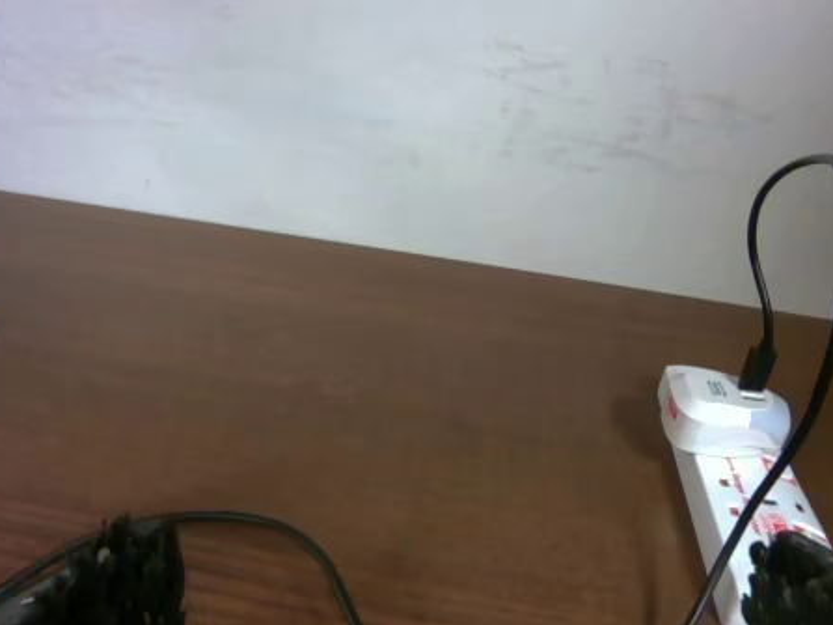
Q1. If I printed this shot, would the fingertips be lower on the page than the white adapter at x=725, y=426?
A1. yes

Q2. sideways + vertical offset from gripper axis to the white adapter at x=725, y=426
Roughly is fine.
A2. 14 cm to the right; 12 cm down

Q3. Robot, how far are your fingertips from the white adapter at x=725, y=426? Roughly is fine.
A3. 29 cm

